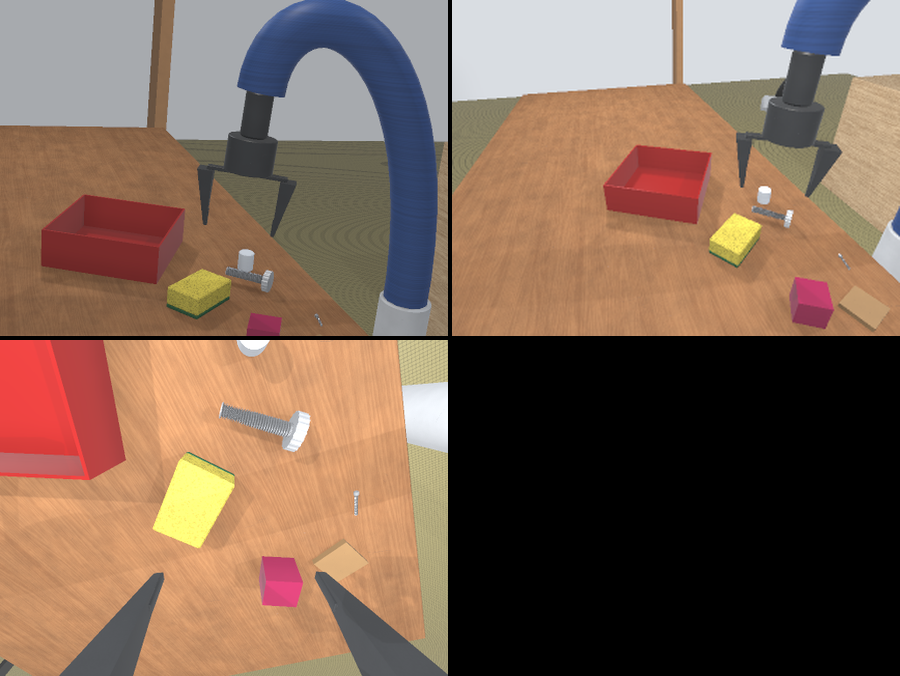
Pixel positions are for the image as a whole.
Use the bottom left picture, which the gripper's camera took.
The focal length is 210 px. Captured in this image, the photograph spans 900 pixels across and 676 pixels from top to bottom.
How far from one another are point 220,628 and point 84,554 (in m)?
0.276

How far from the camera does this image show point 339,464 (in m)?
0.244

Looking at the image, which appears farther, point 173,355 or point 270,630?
point 270,630

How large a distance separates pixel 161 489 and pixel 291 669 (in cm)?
259.1

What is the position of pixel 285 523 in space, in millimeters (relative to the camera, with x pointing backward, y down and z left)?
(-285, 21, -85)

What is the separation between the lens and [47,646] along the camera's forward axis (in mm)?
461

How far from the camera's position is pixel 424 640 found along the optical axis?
70.36 inches

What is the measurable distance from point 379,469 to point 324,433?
0.268 ft

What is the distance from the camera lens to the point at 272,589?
277mm

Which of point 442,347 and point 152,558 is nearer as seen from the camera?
point 152,558

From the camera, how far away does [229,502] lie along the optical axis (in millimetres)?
274

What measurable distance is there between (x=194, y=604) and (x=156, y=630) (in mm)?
114

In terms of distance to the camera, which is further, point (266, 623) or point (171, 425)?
point (266, 623)

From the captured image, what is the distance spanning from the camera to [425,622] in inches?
66.09

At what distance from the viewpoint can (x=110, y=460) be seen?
222 millimetres

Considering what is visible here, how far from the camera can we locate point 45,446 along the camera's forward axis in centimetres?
24.8

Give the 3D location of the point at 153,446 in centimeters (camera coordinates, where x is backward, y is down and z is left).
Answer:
(-24.5, -7.2, 8.3)
